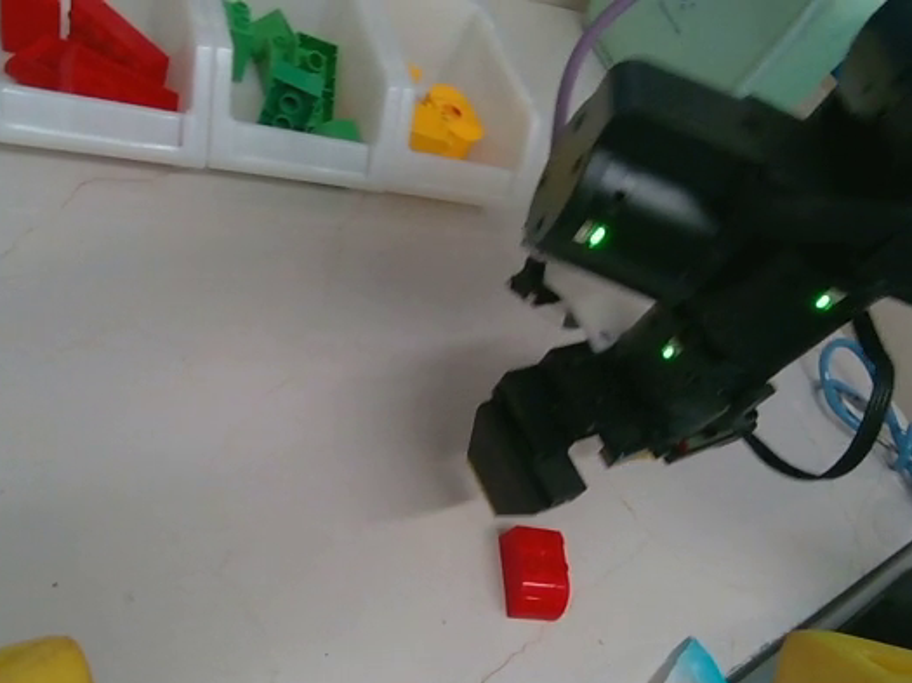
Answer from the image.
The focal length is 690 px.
| width (the red lego at [532, 551]) (m) | 0.035 |
| the green lego at [247, 39] camera range (m) | 0.468 |
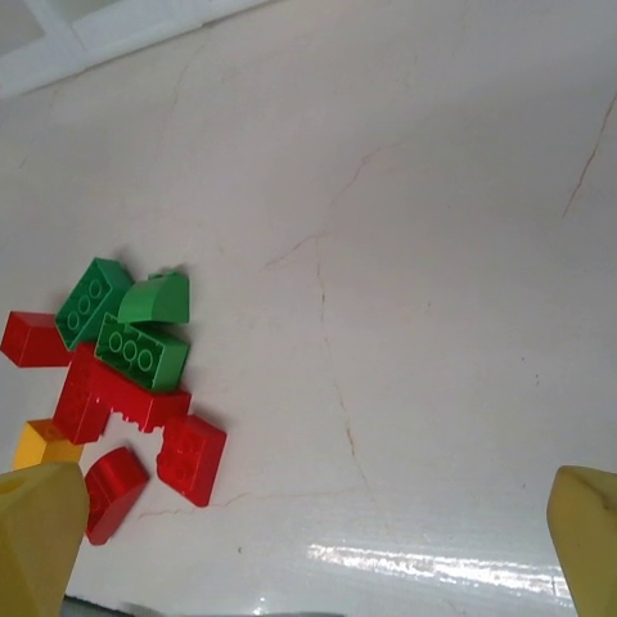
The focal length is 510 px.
| width (the green lego at [157, 298]) (m) | 0.039 |
| the green lego at [157, 298] camera range (m) | 0.305 |
